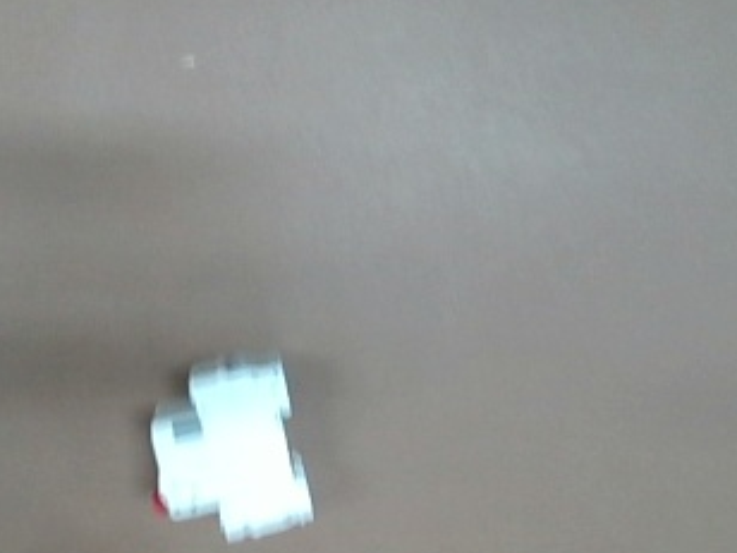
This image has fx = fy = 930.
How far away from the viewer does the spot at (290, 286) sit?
44.9 centimetres

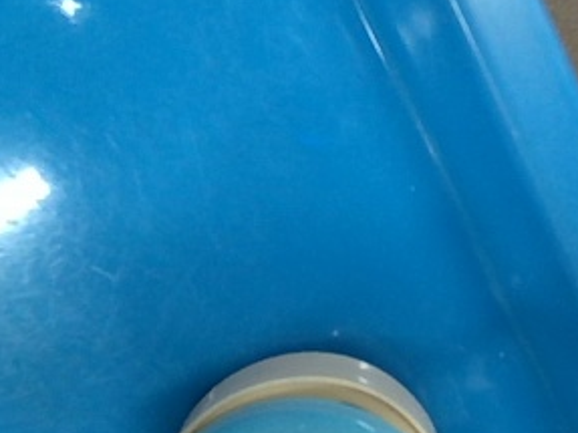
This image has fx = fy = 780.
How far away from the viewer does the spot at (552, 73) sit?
11.4 centimetres

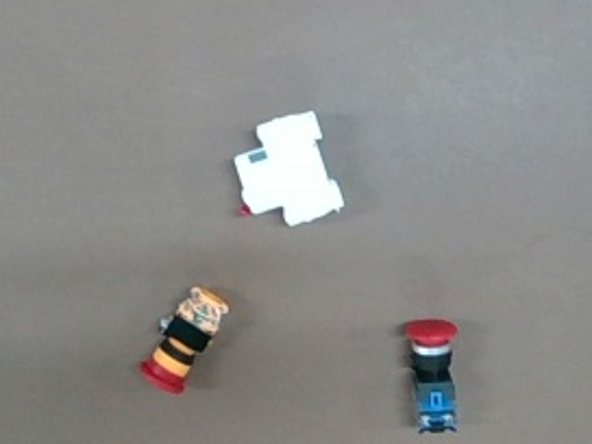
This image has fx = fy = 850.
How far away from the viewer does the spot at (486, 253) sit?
64.6 centimetres

